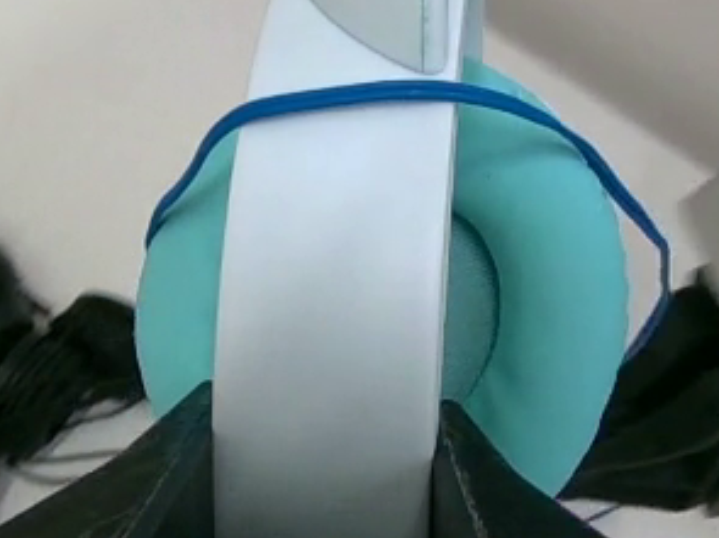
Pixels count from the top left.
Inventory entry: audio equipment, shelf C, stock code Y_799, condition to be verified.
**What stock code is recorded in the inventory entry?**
Y_799

**Give me the depth of the headphones at (549, 298).**
140 mm

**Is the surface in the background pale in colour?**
Yes, the background surface is pale.

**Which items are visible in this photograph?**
Headphones, a blue cord or band, black gripper fingers, and dark items

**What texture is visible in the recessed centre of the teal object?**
A fine, mesh-like weave

